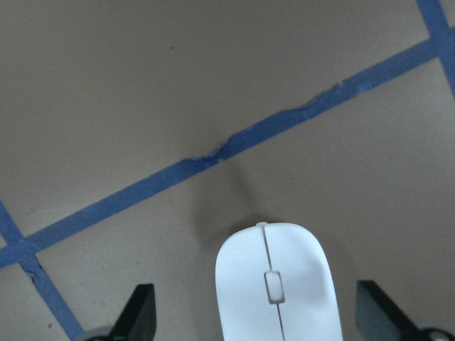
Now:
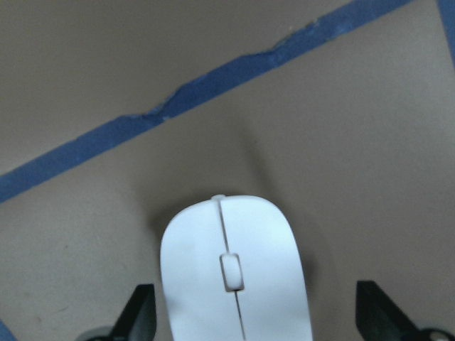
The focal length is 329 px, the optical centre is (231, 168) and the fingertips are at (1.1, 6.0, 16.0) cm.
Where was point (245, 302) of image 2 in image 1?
[285, 312]
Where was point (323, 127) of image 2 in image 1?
[349, 166]
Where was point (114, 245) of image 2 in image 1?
[175, 263]
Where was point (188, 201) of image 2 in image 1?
[236, 226]
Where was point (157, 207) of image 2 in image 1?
[211, 230]
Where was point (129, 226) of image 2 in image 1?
[188, 246]
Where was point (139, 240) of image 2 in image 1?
[196, 259]
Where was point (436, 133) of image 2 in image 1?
[448, 171]
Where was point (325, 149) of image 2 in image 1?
[351, 184]
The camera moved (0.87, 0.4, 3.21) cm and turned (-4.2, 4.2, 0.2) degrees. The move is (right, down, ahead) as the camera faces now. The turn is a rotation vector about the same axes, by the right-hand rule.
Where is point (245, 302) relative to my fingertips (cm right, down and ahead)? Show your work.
Same point in image 1: (285, 312)
Lens distortion: small
Corrected for the turn = (285, 312) rotated by (4.2, -4.2, -0.2) degrees = (260, 283)
Disparity in y = 283 - 302 = -19 px
Pixels from centre = 283 - 168 = 115 px
Depth = (focal length * move down - pixels from centre * move ahead) / disparity = (329 * 0.4 - 115 * 3.21) / (-19) = (131.6 - 369.15) / (-19) = -237.55 / (-19) = 12.5 cm
Right of the camera = (x - centre x) * depth / focal length = (245 - 231) * 12.5 / 329 = 0.5 cm
Down from the camera = (y - centre y) * depth / focal length = (302 - 168) * 12.5 / 329 = 5.1 cm
From the fingertips = (right, down, depth) - fingertips = (0.5, 5.1, 12.5) - (1.1, 6.0, 16.0) = (-0.6, -0.9, -3.5) cm
Would closing now pinch that exact spot? maybe
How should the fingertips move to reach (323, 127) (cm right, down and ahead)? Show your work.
Same point in image 1: (349, 166)
Lens distortion: small
Corrected for the turn = (349, 166) rotated by (4.2, -4.2, -0.2) degrees = (323, 142)
Disparity in y = 142 - 127 = 15 px
Pixels from centre = 142 - 168 = -26 px
Depth = (focal length * move down - pixels from centre * move ahead) / disparity = (329 * 0.4 - (-26) * 3.21) / 15 = (131.6 - (-83.46)) / 15 = 215.06 / 15 = 14.3 cm
Right of the camera = (x - centre x) * depth / focal length = (323 - 231) * 14.3 / 329 = 4.0 cm
Down from the camera = (y - centre y) * depth / focal length = (127 - 168) * 14.3 / 329 = -1.8 cm
From the fingertips = (right, down, depth) - fingertips = (4.0, -1.8, 14.3) - (1.1, 6.0, 16.0) = (2.9, -7.8, -1.7) cm
Would closing now pinch that exact spot? no
